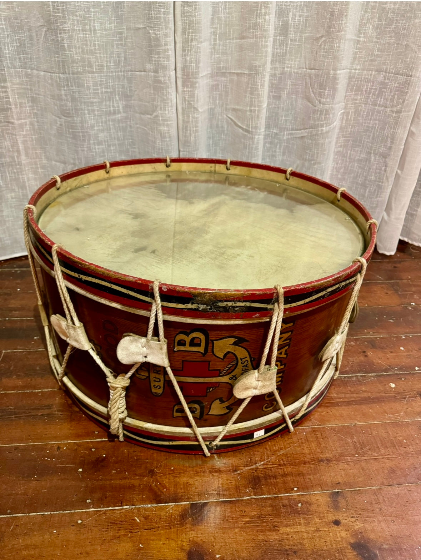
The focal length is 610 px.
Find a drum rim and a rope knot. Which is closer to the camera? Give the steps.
Drum rim: at (190, 289), depth ≈ 115.3 cm
Rope knot: at (118, 405), depth ≈ 133.9 cm
Comparison: 115.3 < 133.9
Closer to the camera: drum rim
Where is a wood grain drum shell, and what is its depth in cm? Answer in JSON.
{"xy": [196, 326], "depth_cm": 121.2}
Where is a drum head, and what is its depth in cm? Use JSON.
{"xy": [204, 229], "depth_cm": 144.7}
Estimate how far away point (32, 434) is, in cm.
144.0
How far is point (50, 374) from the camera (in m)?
1.604
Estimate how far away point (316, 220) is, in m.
1.505
